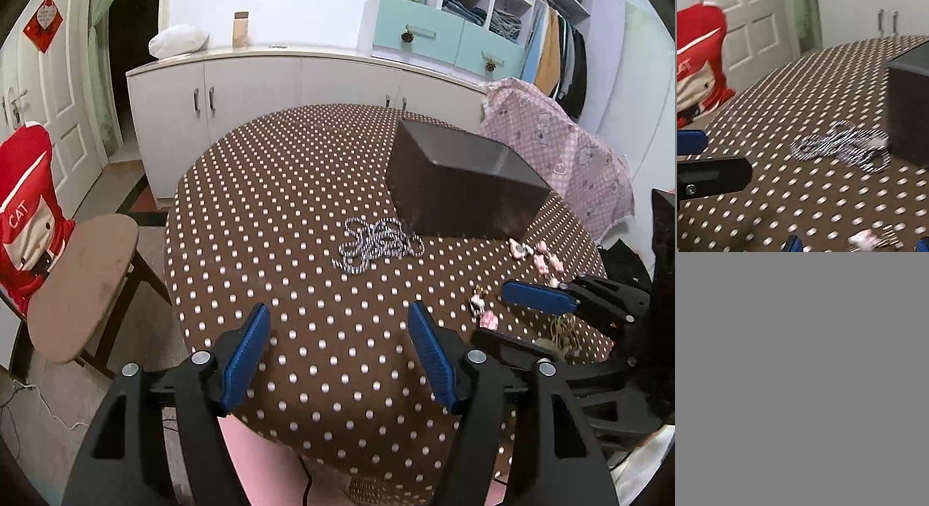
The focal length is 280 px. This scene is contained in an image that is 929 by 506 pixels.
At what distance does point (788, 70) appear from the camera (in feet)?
1.158

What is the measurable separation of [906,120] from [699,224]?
0.147 meters

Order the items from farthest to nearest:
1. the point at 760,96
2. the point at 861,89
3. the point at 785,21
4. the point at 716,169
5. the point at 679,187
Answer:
the point at 785,21
the point at 760,96
the point at 861,89
the point at 716,169
the point at 679,187

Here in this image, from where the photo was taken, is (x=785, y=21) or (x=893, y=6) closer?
(x=893, y=6)

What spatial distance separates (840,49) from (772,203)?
0.286m

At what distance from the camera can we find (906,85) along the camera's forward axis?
148 mm

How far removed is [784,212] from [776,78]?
20.8 cm

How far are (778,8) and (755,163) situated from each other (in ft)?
7.134

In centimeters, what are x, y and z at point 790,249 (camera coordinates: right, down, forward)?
(-0.6, 4.8, 10.2)

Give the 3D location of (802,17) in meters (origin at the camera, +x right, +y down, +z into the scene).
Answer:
(-0.042, -0.972, 2.359)

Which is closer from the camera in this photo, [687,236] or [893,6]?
[687,236]

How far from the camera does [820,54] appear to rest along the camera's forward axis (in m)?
0.385

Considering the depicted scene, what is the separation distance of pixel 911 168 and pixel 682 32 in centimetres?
94.4

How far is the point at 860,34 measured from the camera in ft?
3.847

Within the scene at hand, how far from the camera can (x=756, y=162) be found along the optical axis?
0.669 feet

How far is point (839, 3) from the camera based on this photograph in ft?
3.842

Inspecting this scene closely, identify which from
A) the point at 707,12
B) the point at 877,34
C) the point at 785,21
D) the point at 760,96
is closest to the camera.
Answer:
the point at 760,96

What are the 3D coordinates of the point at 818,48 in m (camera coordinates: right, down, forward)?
(0.132, -0.749, 2.591)

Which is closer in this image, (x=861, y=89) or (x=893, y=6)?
(x=861, y=89)

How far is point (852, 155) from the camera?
0.618 ft

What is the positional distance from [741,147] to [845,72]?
0.156 m

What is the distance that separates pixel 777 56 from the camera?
7.375ft

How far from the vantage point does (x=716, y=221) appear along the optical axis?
0.162 metres
